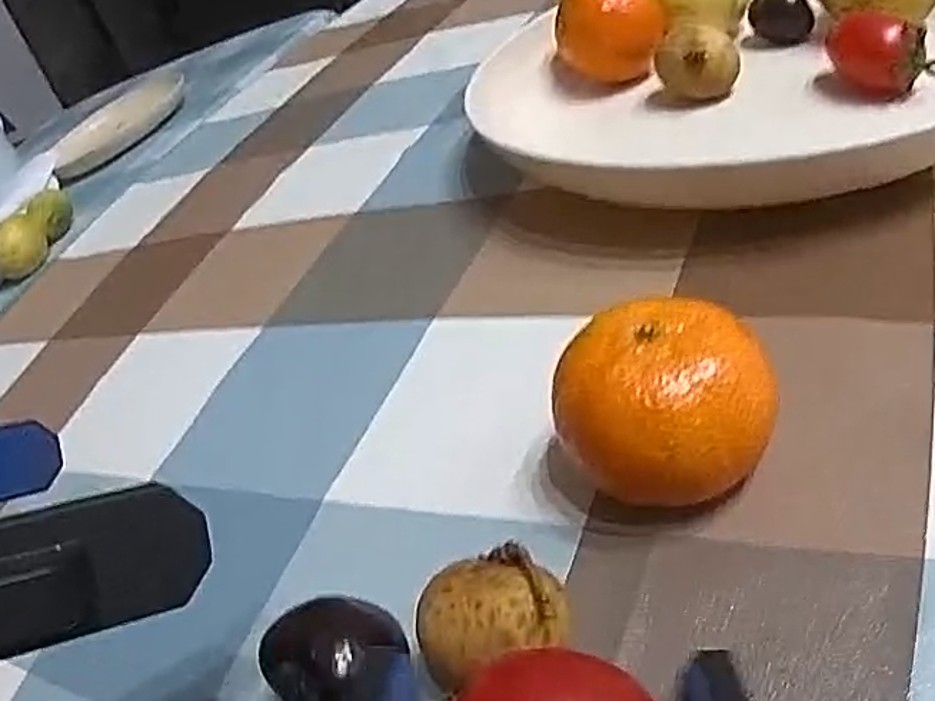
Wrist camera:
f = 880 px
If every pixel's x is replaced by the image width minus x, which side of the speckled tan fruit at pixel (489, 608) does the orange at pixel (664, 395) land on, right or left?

left

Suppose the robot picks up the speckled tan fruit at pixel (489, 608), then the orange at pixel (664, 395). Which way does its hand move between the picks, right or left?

right

